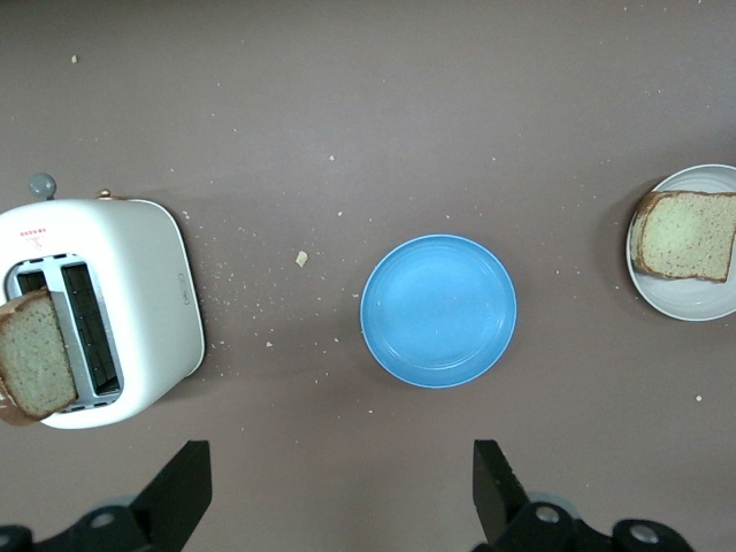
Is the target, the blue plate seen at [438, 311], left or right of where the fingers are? right
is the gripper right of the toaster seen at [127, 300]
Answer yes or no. yes
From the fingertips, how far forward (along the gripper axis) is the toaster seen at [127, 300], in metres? 0.257m
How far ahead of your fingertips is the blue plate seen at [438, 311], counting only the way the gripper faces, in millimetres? 418mm
